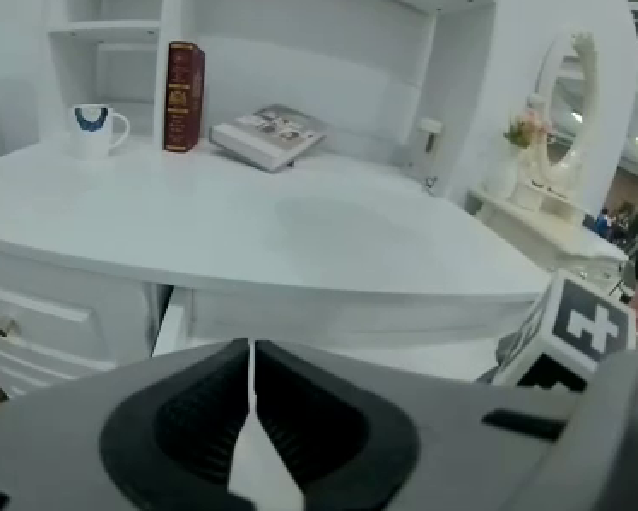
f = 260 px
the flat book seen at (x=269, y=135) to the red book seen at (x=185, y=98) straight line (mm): 193
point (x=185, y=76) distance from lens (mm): 377
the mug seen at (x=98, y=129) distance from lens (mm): 293
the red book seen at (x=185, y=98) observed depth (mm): 400
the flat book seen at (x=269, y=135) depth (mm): 502
